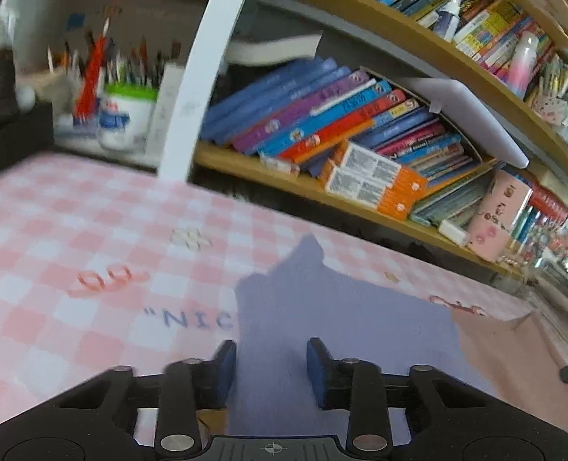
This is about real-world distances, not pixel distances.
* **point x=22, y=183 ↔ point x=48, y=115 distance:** 15.7 cm
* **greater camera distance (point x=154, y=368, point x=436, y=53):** Point x=436, y=53
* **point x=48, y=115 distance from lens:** 36.3 cm
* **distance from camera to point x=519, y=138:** 54.5 cm
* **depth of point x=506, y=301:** 49.6 cm
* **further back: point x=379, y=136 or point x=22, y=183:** Point x=379, y=136
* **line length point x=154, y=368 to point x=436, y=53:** 52.7 cm
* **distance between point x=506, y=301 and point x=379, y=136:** 37.6 cm
